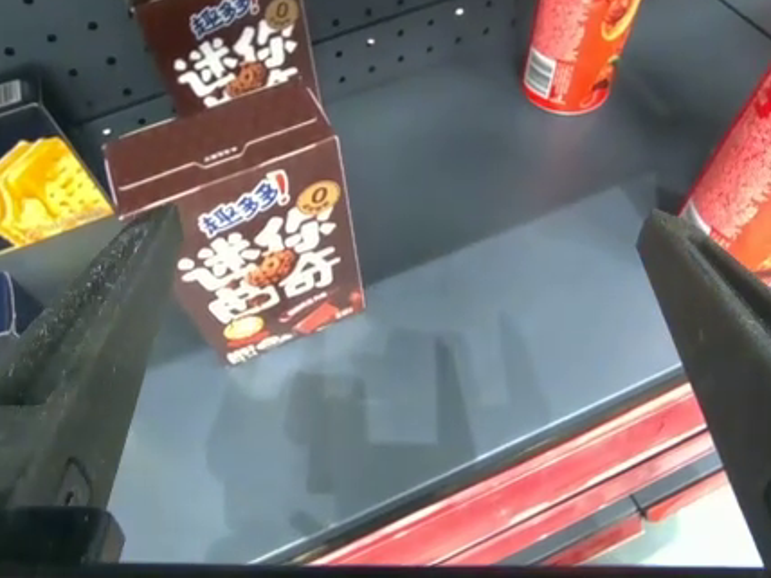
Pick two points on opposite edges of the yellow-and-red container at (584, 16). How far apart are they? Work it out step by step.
True size: about 6.0 cm
Endpoints: (540, 7), (631, 26)
Size in the image = sqrt((631 - 540)^2 + (26 - 7)^2) = 93 px
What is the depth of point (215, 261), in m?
0.26
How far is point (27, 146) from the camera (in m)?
0.36
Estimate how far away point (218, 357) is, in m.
0.34
